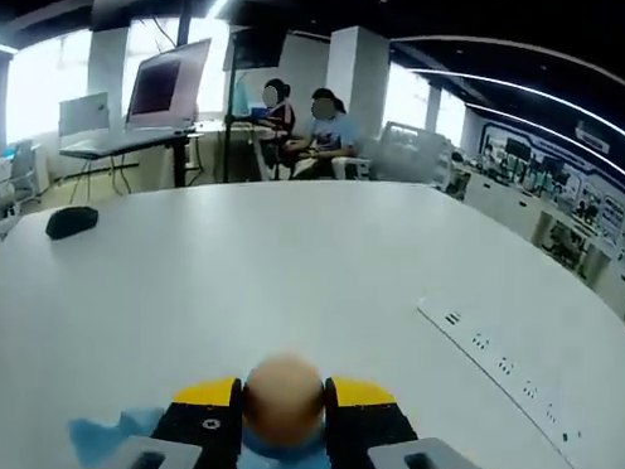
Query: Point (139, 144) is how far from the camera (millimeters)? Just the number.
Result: 438
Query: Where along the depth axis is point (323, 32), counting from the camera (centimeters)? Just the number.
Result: 360.3
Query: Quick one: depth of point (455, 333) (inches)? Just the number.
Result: 9.2
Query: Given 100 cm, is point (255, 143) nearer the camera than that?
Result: no
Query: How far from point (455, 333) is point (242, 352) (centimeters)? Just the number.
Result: 21.1
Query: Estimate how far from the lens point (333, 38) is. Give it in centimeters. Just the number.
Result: 355.3
